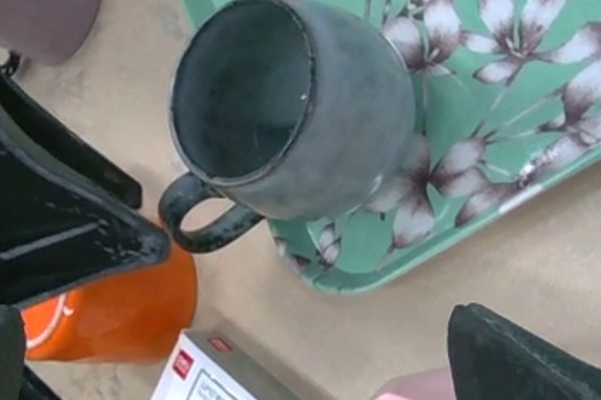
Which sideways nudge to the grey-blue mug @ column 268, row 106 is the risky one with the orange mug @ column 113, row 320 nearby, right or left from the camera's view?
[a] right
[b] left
b

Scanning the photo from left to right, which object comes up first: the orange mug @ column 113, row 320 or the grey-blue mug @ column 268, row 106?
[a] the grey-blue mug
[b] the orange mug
b

